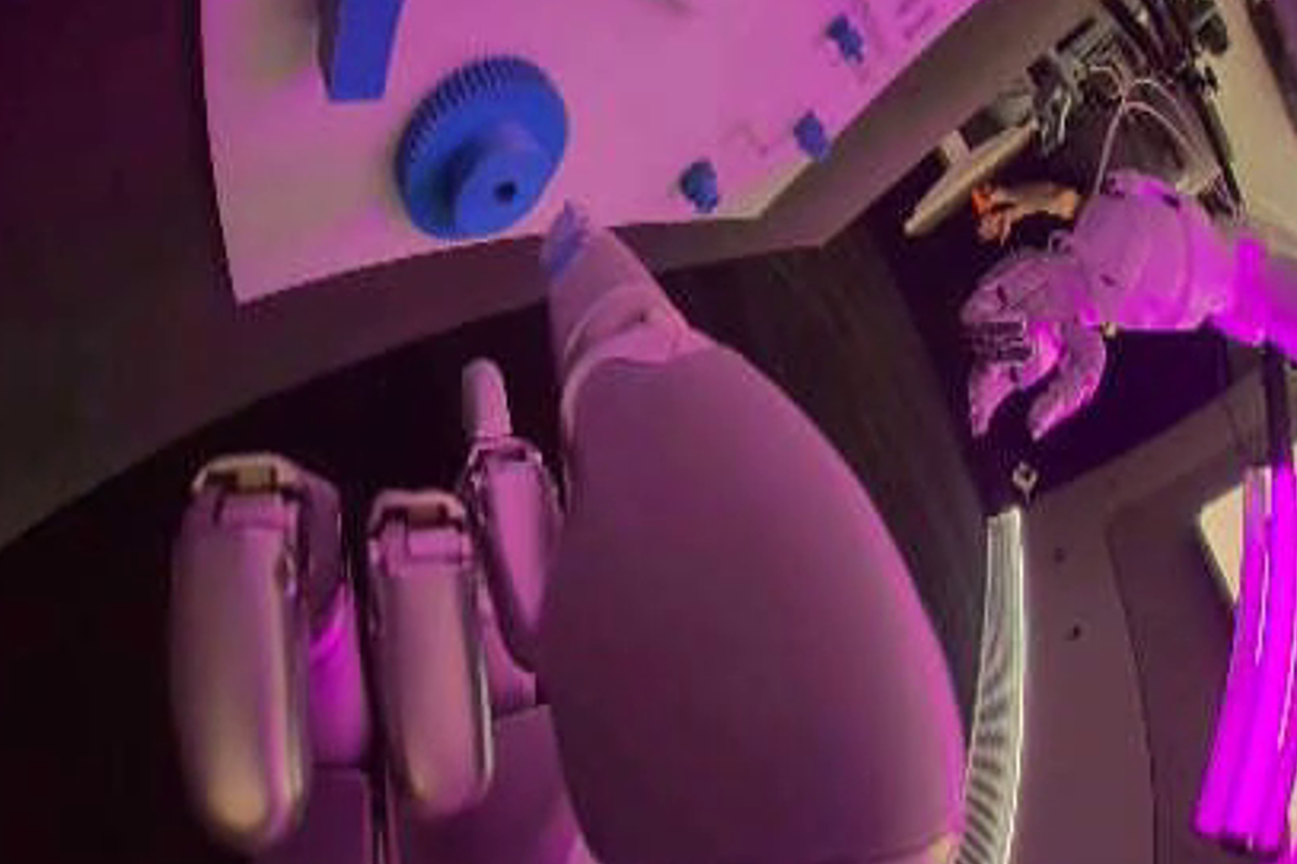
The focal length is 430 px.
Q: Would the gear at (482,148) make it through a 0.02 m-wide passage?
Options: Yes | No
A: No
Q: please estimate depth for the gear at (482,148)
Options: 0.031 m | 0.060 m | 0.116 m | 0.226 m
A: 0.116 m
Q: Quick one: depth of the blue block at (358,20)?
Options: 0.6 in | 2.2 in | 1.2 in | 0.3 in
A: 2.2 in
